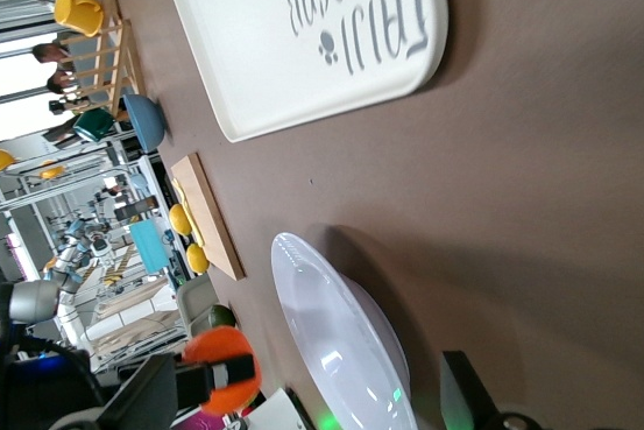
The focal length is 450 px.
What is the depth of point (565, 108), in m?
0.150
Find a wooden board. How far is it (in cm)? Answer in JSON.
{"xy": [218, 247], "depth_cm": 86.2}
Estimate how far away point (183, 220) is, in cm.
112.9
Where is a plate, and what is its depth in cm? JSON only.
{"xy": [342, 349], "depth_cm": 42.3}
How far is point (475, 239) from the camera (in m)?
0.215
